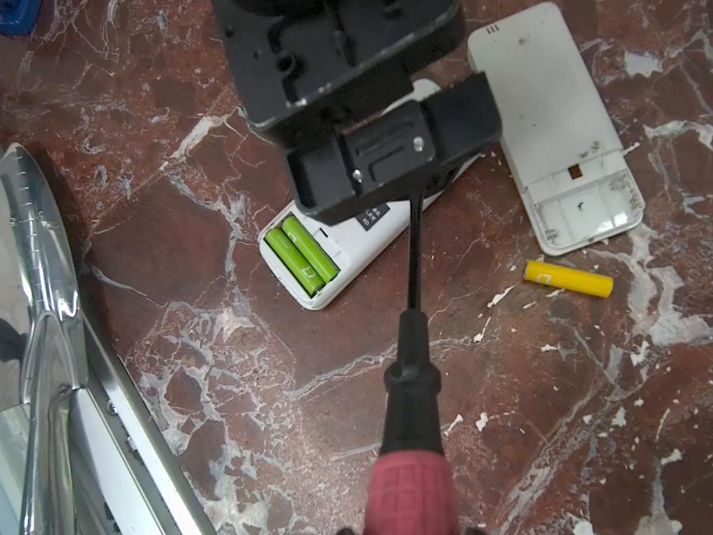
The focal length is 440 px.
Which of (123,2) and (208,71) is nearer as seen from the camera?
(208,71)

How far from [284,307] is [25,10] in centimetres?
28.9

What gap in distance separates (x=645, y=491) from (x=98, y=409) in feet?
0.999

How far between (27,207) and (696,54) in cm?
40.3

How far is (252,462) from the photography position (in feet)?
0.799

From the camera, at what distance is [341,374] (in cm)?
24.2

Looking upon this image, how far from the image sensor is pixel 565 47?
234mm

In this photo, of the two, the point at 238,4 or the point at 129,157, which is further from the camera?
the point at 129,157

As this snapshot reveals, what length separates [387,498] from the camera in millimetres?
85

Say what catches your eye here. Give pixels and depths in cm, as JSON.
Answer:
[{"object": "lime green batteries", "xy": [309, 252], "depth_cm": 24.4}, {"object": "trowel", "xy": [22, 284], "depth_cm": 29.6}]

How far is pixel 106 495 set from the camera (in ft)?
0.857

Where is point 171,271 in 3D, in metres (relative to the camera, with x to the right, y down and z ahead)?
(-0.111, 0.003, 0.285)

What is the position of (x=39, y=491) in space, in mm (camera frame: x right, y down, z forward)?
(-166, 112, 246)

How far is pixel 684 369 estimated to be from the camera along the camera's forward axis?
0.648ft

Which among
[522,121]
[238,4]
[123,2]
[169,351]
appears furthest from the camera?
[123,2]

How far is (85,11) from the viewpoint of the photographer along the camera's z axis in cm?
35.1

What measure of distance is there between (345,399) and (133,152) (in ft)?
0.684

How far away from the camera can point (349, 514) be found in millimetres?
224
